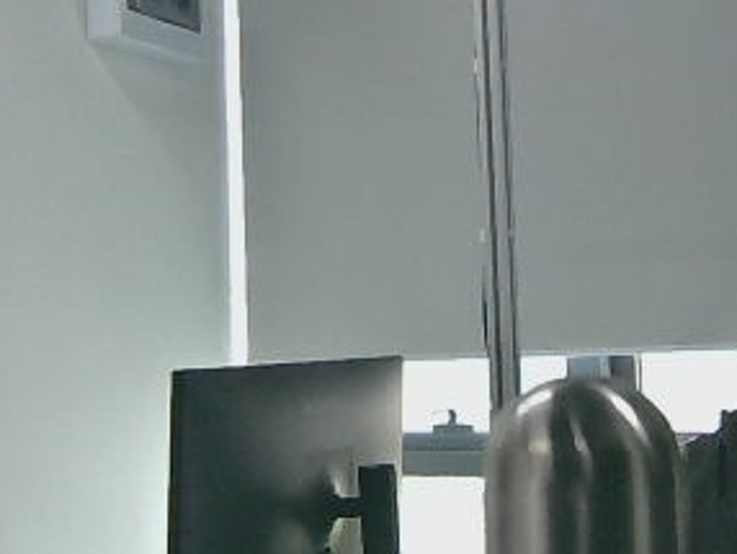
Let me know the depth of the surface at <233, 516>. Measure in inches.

45.4 inches.

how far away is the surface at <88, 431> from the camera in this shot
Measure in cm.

262.2 centimetres.

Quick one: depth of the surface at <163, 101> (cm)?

288.6 centimetres.

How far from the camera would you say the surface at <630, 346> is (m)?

2.503 metres.

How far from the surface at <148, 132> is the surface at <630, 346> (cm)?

120.8 centimetres.

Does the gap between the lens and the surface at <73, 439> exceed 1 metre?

Yes.

